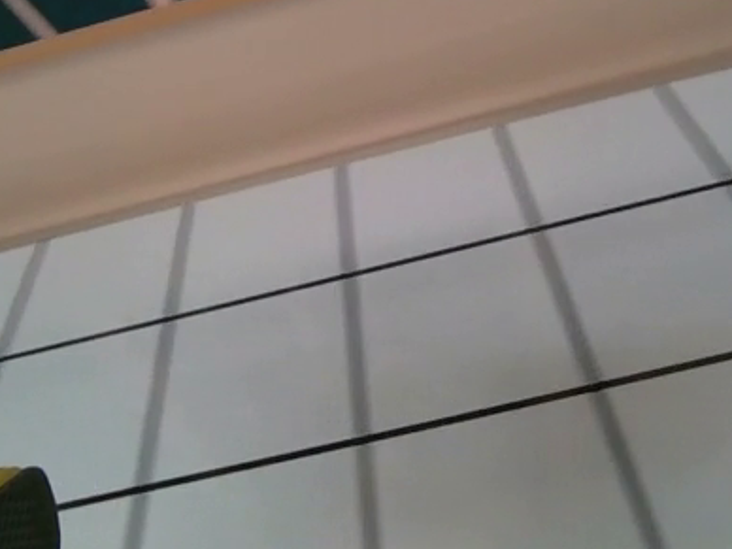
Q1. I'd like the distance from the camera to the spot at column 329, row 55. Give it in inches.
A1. 17.9 inches

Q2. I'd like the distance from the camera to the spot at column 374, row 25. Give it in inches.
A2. 17.4 inches

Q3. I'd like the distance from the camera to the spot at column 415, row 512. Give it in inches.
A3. 11.6 inches

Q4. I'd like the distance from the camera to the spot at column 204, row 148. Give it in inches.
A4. 19.3 inches

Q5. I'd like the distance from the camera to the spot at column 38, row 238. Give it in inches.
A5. 19.9 inches

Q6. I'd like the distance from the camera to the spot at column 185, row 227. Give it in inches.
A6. 18.1 inches

